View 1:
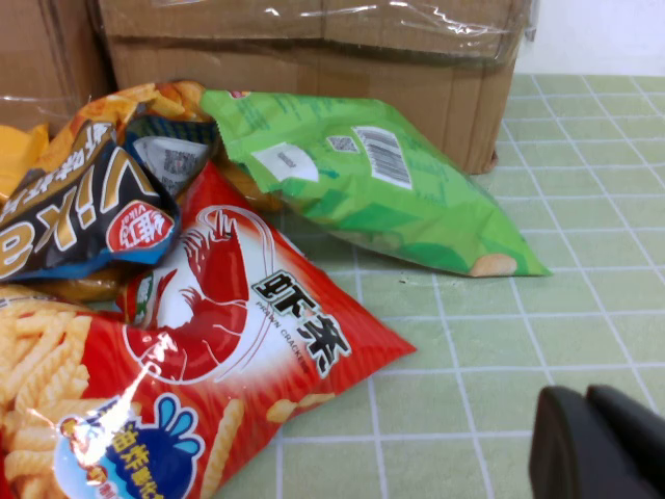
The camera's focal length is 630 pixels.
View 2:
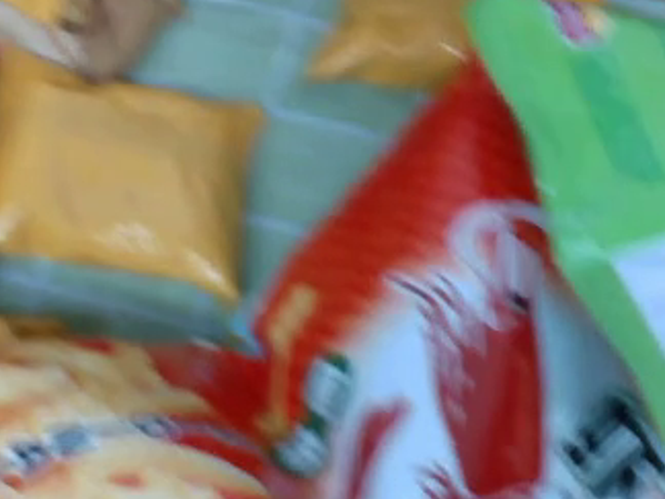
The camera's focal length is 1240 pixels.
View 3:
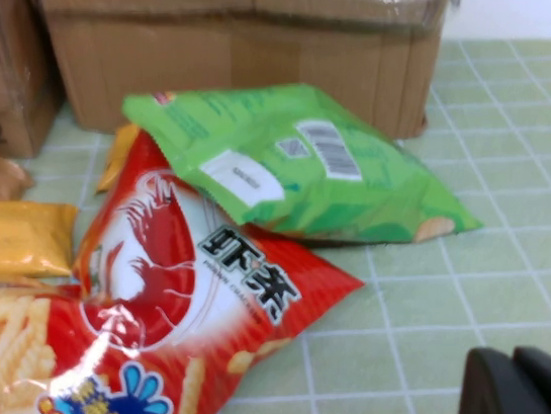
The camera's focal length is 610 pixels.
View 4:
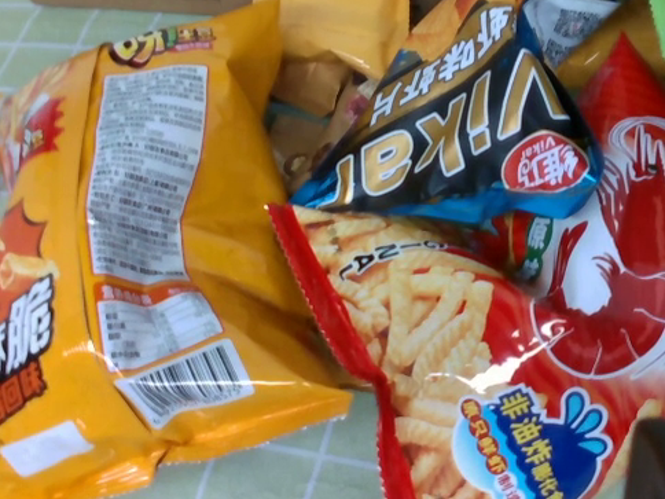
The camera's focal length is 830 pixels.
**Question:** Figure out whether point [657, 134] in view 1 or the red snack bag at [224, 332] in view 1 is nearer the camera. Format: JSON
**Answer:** {"value": "red snack bag at [224, 332] in view 1"}

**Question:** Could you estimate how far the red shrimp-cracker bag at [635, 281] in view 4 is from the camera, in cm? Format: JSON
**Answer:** {"value_cm": 29.7}

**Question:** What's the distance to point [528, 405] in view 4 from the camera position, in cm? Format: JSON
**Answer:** {"value_cm": 28.8}

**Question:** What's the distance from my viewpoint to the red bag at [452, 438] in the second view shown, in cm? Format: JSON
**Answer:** {"value_cm": 27.6}

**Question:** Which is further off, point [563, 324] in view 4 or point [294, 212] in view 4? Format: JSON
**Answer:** {"value": "point [294, 212] in view 4"}

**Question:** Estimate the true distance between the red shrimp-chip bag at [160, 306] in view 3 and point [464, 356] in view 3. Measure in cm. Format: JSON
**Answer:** {"value_cm": 18.0}

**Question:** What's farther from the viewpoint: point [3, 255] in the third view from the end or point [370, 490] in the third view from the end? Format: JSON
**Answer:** {"value": "point [3, 255] in the third view from the end"}

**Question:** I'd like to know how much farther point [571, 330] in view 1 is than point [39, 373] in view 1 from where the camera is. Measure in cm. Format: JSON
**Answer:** {"value_cm": 13.4}

